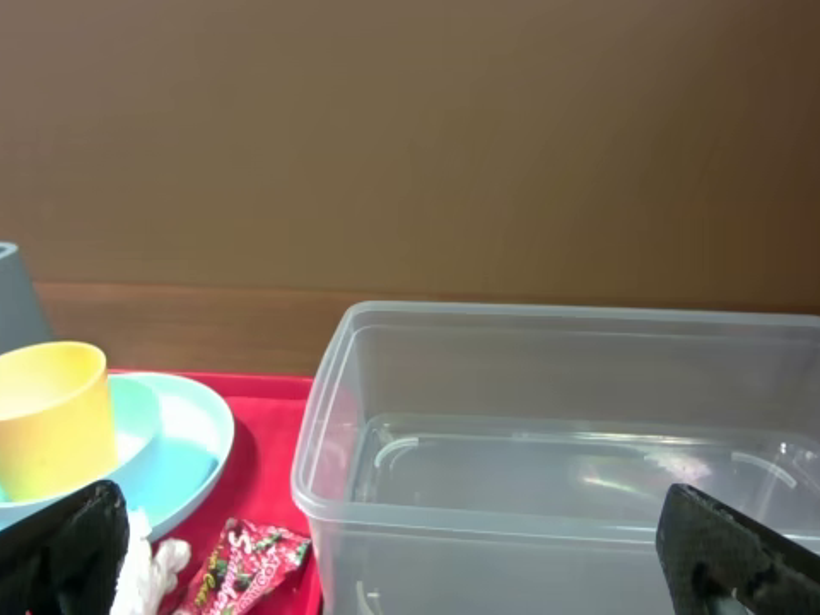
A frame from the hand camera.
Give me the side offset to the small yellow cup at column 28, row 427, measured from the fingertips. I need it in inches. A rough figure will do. 7 to the left
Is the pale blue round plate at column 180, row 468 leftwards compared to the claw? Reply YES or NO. YES
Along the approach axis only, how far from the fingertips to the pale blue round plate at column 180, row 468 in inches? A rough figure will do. 8
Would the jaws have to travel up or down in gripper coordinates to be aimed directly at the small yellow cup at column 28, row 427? down
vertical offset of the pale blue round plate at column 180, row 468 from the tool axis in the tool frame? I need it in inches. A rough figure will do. 7 down
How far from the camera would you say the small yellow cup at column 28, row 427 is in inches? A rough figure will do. 11
